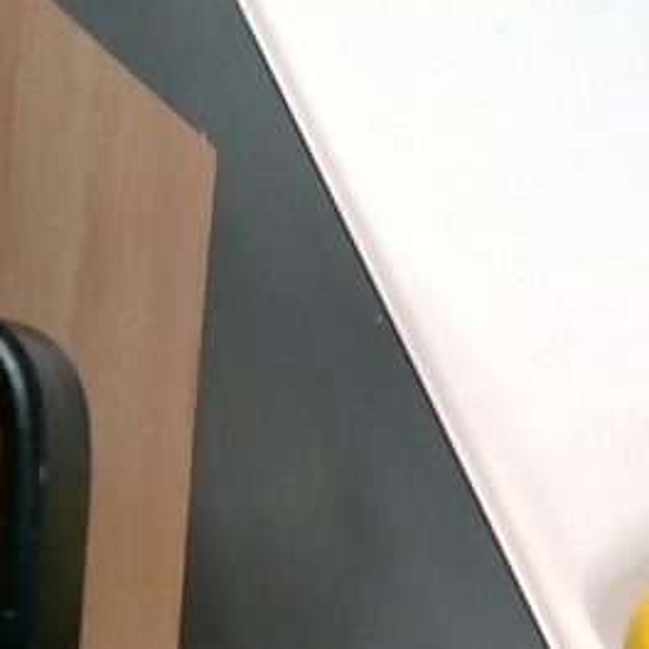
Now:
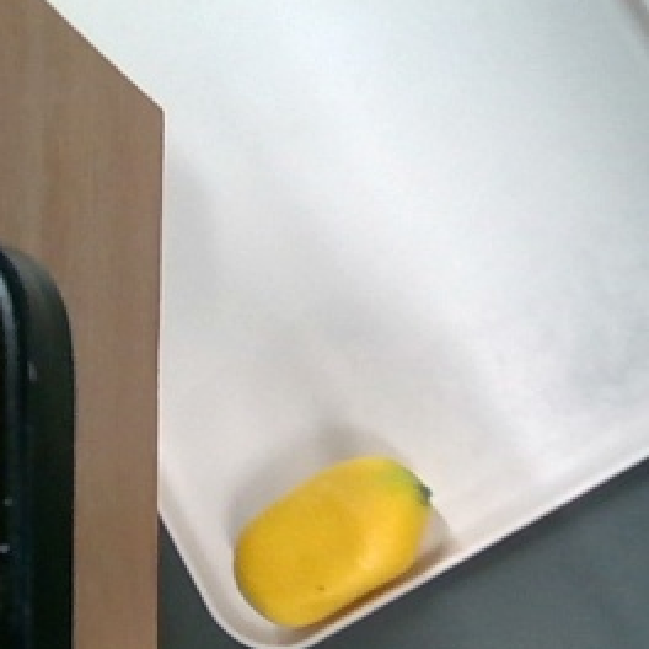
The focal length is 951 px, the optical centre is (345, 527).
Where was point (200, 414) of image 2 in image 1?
[561, 470]
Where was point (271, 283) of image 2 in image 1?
out of view
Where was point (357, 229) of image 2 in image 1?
out of view
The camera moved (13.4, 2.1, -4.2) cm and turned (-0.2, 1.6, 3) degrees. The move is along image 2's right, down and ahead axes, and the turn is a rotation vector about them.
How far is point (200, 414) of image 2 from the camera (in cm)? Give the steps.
Match in image 1: (561, 470)
Lens distortion: small
With the camera's turn undone = (561, 470) rotated by (0.2, -1.6, -3) degrees = (530, 457)
Parallax in x = 530 − 200 = 330 px
Pixels from centre = 530 − 345 = 185 px
Depth = (focal length × move right − pixels from centre × move ahead) ÷ parallax = (951 × 13.4 − 185 × (-4.2)) ÷ 330 = (12743.4 − (-777)) ÷ 330 = 13520.4 ÷ 330 = 41.0 cm
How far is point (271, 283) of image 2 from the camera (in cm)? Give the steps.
Match in image 1: out of view, so can't triangulate
Estimated depth ≈ 39.9 cm
